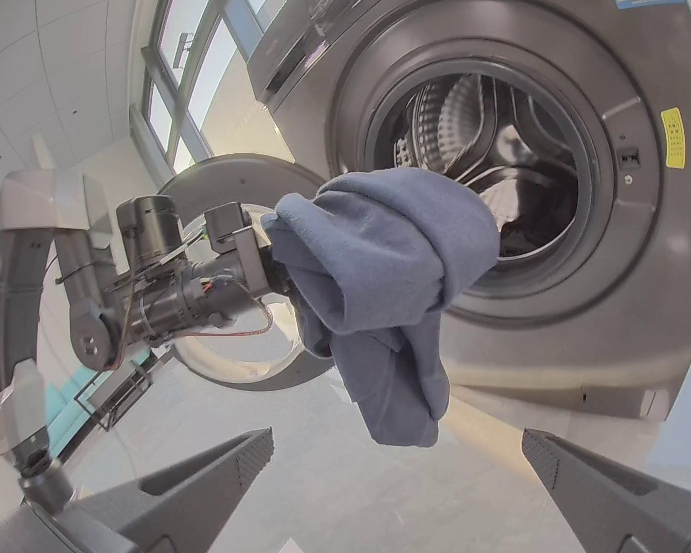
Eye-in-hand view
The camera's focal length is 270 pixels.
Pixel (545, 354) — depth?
About 34.2 centimetres.
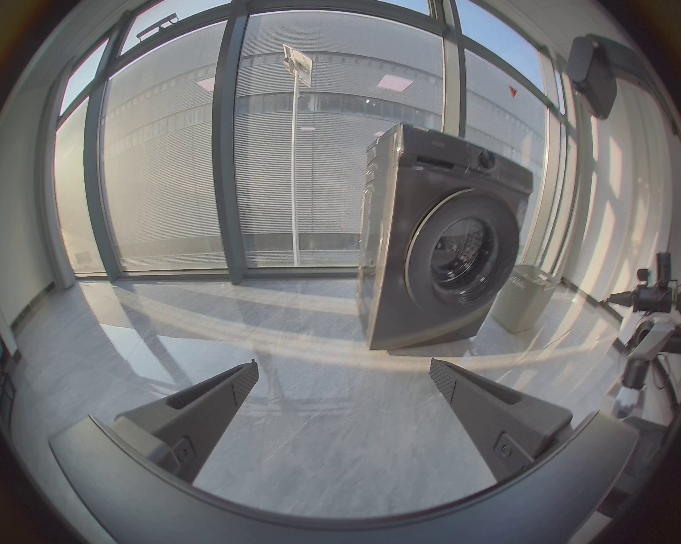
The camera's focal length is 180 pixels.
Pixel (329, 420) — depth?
About 48.9 centimetres.
